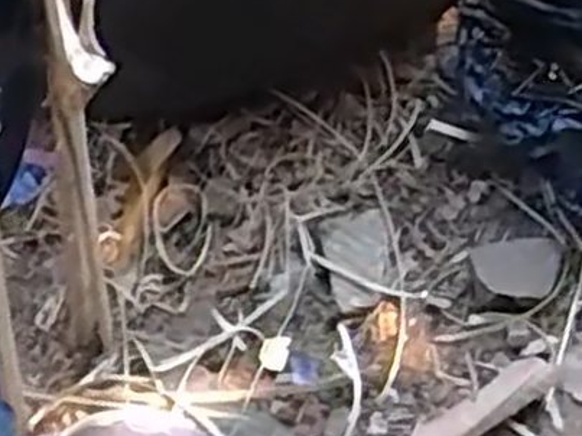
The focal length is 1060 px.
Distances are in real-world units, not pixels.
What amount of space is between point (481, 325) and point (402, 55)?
0.23 metres

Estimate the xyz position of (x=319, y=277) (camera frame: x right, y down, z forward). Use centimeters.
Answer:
(1.7, 3.6, 63.6)

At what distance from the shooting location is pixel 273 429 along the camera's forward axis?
1.916 feet

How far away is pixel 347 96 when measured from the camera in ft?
2.38

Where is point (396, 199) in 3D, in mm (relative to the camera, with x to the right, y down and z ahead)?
(66, -11, 668)

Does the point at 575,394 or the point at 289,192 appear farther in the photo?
the point at 289,192

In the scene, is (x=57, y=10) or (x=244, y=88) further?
(x=244, y=88)

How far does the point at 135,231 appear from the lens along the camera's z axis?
0.68 meters

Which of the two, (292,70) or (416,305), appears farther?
(292,70)

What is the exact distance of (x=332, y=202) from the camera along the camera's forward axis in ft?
2.17

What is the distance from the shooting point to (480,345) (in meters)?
0.59

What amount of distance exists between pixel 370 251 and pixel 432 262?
3.8 cm

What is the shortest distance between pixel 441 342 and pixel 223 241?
157 mm

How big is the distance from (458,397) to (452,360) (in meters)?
0.03

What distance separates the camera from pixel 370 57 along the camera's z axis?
28.97 inches

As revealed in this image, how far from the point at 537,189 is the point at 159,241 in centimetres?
23.8

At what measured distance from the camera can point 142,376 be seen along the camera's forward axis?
61.8cm

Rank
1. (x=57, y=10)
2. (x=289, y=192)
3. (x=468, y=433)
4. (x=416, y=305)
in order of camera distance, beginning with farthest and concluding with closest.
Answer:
1. (x=289, y=192)
2. (x=416, y=305)
3. (x=468, y=433)
4. (x=57, y=10)

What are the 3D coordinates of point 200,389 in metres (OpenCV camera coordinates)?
(-0.051, 0.097, 0.604)

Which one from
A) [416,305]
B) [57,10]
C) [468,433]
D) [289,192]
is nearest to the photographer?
[57,10]

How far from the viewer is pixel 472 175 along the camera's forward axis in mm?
674

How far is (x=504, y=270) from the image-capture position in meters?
0.60

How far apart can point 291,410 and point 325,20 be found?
25.4 centimetres
